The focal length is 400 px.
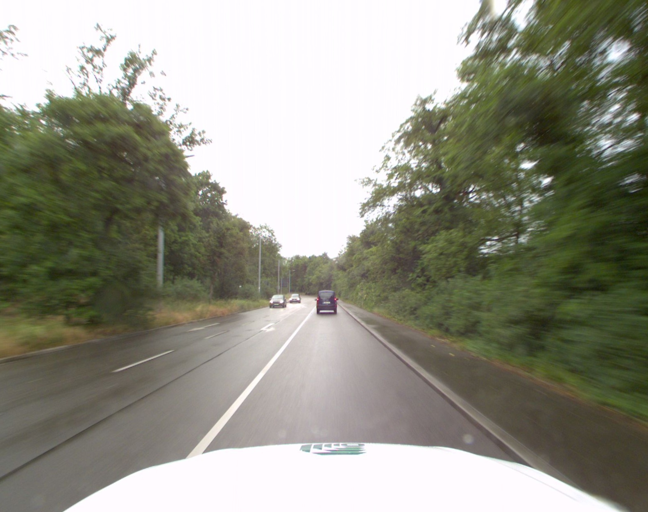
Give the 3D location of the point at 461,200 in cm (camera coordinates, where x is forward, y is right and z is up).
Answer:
(1962, 671, 258)

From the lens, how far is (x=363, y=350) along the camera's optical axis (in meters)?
10.8

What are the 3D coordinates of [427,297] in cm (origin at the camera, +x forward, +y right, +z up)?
(1687, 444, -178)

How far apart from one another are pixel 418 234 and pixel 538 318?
1260 centimetres

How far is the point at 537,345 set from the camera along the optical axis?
7.89 metres

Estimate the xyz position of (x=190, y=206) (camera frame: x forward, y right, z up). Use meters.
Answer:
(16.81, -5.55, 1.96)

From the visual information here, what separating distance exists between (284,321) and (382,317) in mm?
5944

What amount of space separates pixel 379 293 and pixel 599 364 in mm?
26824

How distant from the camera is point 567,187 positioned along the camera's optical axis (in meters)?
7.72

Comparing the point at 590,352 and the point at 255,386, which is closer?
the point at 590,352

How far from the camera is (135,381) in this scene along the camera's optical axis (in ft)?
22.8

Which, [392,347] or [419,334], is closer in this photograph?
[392,347]

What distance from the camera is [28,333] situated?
10123 mm

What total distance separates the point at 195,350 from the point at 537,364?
8389mm

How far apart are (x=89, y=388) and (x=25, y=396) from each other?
2.79ft

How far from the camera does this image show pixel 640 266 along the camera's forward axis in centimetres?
575

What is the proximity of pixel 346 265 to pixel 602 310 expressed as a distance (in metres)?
62.0

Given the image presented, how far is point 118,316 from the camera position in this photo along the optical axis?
54.1ft

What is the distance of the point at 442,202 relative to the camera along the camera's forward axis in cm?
1921

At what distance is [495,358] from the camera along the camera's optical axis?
27.3 ft

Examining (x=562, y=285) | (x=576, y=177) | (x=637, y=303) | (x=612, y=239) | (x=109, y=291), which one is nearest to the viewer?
(x=637, y=303)

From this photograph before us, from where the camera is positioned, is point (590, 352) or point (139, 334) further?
point (139, 334)

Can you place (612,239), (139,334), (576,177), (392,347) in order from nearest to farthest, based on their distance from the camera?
(612,239) < (576,177) < (392,347) < (139,334)
